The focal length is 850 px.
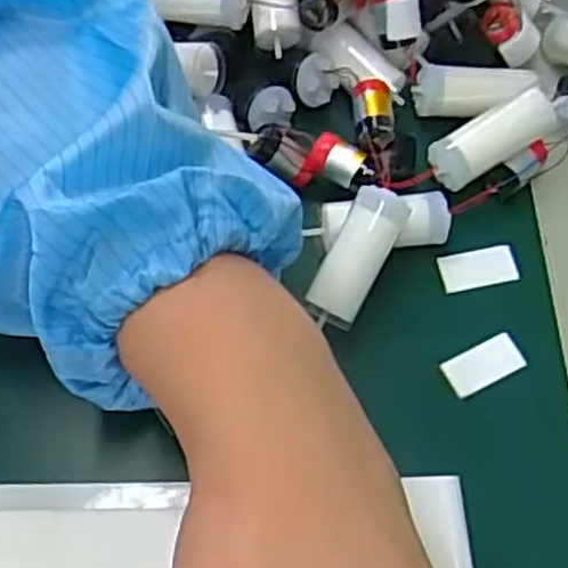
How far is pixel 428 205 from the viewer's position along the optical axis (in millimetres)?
338

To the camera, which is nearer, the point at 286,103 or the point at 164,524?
the point at 164,524

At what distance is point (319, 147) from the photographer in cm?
33.8

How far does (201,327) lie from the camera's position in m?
0.243

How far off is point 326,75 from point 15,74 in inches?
5.36

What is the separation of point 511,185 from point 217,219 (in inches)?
5.95

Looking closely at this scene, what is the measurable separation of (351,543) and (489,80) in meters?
0.212

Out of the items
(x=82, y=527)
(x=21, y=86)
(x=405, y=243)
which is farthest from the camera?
(x=405, y=243)

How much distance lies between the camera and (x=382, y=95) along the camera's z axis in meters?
0.342

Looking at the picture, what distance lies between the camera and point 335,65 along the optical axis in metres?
0.359

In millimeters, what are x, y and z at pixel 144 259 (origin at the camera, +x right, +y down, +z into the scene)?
(-40, -7, 243)

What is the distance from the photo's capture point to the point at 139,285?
24.2cm

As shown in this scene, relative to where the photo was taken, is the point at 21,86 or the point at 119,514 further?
the point at 119,514

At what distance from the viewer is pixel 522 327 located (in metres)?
0.337

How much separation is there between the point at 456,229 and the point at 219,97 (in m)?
0.109

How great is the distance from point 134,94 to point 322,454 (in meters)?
0.119

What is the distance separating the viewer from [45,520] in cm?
29.4

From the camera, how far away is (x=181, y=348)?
0.789 ft

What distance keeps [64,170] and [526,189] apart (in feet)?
0.664

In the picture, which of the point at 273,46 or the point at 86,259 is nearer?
the point at 86,259

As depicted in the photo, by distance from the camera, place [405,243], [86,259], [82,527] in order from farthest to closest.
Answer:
1. [405,243]
2. [82,527]
3. [86,259]

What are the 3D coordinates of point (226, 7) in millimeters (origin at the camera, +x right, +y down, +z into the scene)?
(-23, -111, 347)

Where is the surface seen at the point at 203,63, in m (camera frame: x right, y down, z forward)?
(-0.031, -0.085, 0.333)
